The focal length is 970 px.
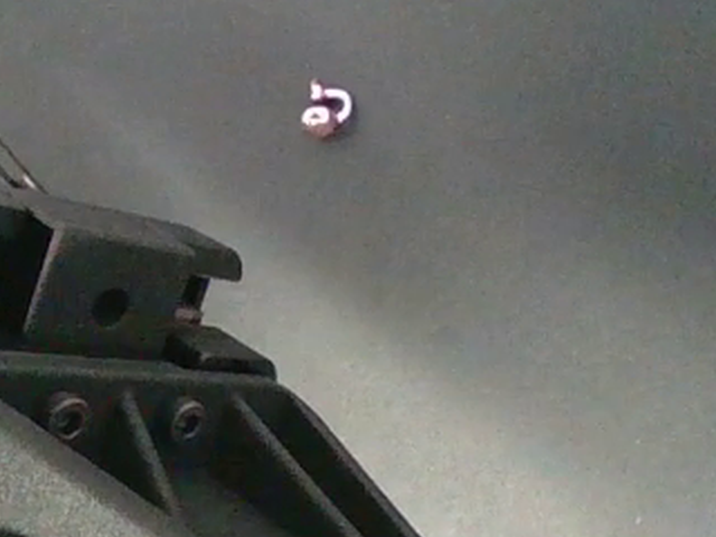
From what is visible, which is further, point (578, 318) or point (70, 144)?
point (70, 144)

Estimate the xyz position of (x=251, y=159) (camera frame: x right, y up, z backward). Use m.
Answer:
(-0.057, 0.057, -0.513)

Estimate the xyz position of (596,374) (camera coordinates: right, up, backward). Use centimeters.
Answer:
(9.8, -4.5, -41.9)

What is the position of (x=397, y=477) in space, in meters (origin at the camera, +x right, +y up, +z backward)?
(0.017, -0.096, -0.446)

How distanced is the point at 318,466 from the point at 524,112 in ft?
1.08

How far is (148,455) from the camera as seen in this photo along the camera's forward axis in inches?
5.12

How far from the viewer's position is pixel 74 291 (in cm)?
13.9

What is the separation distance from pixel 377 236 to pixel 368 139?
4.9 centimetres

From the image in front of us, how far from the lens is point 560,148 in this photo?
0.44 meters

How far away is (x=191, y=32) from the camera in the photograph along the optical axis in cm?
54.6

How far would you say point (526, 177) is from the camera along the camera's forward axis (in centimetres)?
44.8

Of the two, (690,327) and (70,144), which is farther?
(70,144)

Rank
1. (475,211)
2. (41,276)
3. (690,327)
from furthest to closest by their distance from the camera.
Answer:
(475,211) → (690,327) → (41,276)

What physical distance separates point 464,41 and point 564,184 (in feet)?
0.29

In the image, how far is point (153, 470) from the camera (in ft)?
0.42

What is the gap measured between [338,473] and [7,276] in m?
0.06

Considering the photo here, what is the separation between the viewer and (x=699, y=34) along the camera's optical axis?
42.9 centimetres

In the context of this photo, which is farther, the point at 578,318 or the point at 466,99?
the point at 466,99

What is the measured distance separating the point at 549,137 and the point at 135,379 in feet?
1.11

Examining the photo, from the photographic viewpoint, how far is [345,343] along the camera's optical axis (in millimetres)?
470

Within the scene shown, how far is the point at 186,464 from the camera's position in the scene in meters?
0.14

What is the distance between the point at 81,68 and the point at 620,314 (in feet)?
1.14

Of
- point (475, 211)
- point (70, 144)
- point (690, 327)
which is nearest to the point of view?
point (690, 327)
